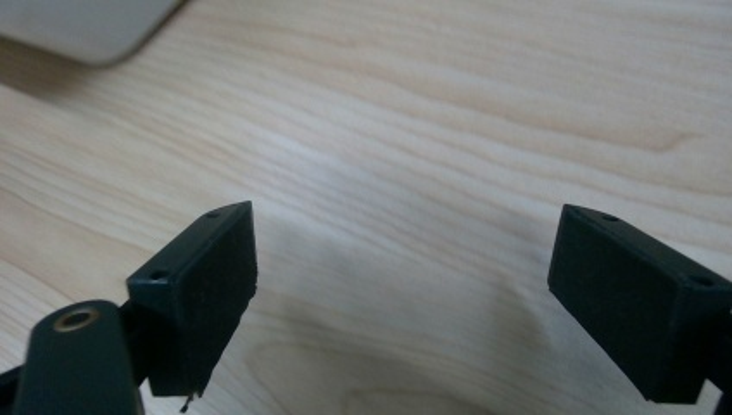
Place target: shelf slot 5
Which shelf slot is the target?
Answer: slot 5
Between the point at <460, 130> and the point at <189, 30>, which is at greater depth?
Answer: the point at <189, 30>
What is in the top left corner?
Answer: a grey object with a rounded corner
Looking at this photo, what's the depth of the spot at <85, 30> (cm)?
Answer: 15.0 centimeters
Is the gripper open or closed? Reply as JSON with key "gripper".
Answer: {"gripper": "open"}
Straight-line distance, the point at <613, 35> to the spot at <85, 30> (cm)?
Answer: 22.2 centimeters
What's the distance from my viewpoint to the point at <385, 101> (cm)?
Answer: 15.1 centimeters
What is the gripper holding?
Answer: nothing
